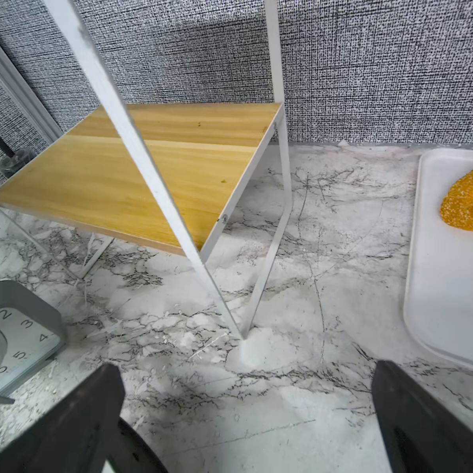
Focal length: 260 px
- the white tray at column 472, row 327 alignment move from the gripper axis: Right by 22.8 cm, down by 11.6 cm.
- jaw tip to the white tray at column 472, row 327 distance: 29.1 cm.
